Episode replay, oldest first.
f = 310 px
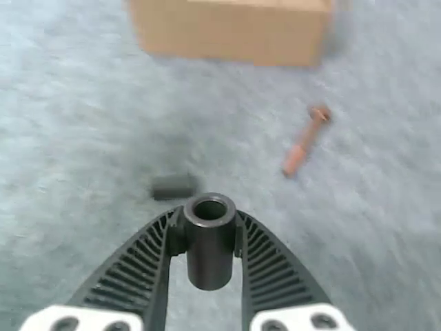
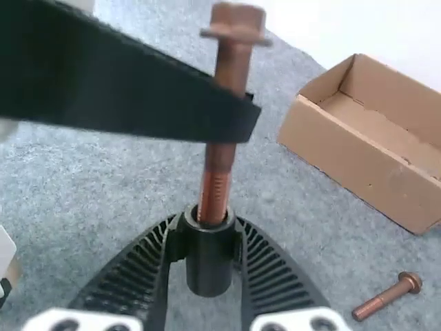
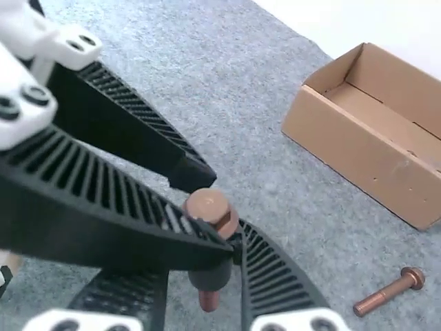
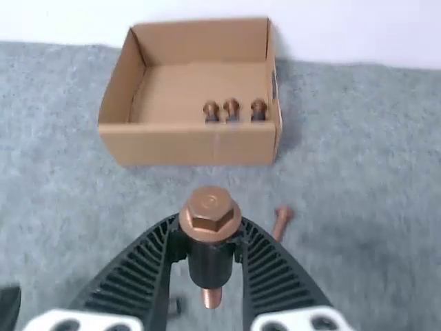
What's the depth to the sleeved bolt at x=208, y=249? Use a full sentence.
From the look of it, the sleeved bolt at x=208, y=249 is 116 millimeters from the camera.
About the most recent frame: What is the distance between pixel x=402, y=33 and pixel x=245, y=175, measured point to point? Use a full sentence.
The 3D distance between pixel x=402, y=33 and pixel x=245, y=175 comes to 284 millimeters.
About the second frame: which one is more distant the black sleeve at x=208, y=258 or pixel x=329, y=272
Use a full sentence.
Comparing pixel x=329, y=272 and the black sleeve at x=208, y=258, the more distant object is pixel x=329, y=272.
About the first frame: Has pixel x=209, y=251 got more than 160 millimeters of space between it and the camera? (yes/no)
no
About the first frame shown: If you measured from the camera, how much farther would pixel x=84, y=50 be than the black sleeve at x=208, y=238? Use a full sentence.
Relative to the camera, pixel x=84, y=50 is deeper than the black sleeve at x=208, y=238 by 233 millimeters.
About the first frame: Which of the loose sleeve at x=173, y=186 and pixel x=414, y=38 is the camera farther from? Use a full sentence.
Of the loose sleeve at x=173, y=186 and pixel x=414, y=38, the more distant from the viewpoint is pixel x=414, y=38.
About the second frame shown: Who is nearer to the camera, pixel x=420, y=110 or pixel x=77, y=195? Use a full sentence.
Comparing how far pixel x=420, y=110 and pixel x=77, y=195 are from the camera, the nearer is pixel x=77, y=195.
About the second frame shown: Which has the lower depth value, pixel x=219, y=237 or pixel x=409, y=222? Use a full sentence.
Between pixel x=409, y=222 and pixel x=219, y=237, the nearer to the camera turns out to be pixel x=219, y=237.
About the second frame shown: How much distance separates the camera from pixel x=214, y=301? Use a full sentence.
Pixel x=214, y=301 appears at a camera distance of 247 millimeters.
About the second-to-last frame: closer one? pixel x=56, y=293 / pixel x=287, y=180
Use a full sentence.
The nearer to the camera, of pixel x=56, y=293 and pixel x=287, y=180, is pixel x=56, y=293.
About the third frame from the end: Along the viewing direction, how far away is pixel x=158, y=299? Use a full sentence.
Along the camera's viewing axis, pixel x=158, y=299 is 88 millimeters out.
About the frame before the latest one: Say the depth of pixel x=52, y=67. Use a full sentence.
The depth at pixel x=52, y=67 is 94 millimeters.
